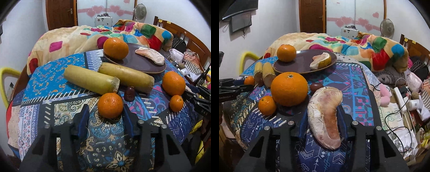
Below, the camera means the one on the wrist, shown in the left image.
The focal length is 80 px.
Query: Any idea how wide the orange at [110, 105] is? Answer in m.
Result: about 0.035 metres
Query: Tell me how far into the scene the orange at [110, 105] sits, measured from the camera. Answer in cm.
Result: about 9.8 centimetres
